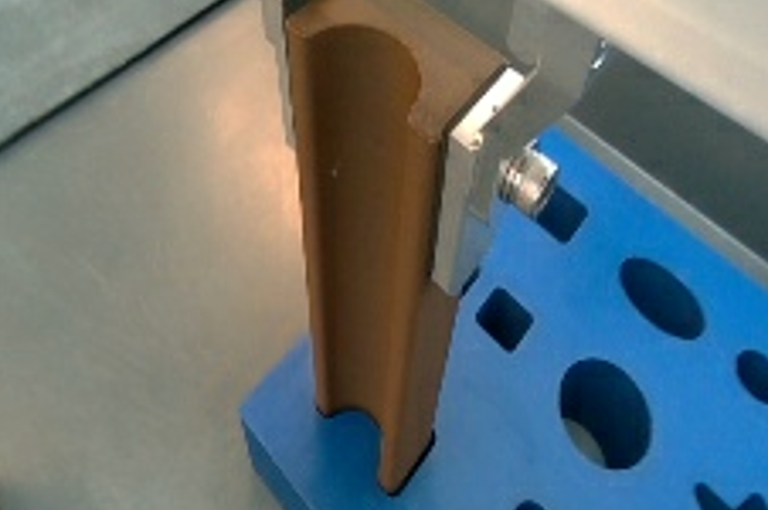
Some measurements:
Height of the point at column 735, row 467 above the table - 5.0 centimetres.
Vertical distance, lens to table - 27.5 centimetres.
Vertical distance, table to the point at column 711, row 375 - 5.0 centimetres.
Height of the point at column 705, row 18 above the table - 23.6 centimetres.
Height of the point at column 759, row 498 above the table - 4.8 centimetres.
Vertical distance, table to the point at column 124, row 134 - 0.0 centimetres.
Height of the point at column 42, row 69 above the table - 2.0 centimetres.
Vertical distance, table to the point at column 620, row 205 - 4.9 centimetres.
